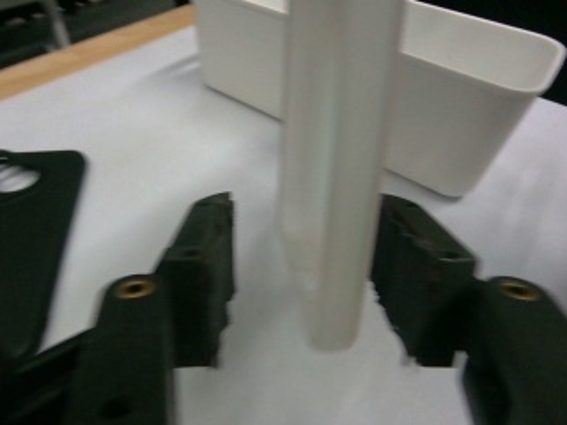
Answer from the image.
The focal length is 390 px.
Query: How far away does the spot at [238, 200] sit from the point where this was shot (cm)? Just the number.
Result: 27.4
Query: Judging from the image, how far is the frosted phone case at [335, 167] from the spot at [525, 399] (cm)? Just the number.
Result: 4.4
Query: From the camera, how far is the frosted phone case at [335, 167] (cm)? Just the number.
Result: 7.0
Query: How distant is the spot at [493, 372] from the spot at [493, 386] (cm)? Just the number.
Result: 0.3
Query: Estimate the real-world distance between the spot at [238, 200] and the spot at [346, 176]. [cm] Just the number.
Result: 20.7
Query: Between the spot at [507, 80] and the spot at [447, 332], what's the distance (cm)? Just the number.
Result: 28.6
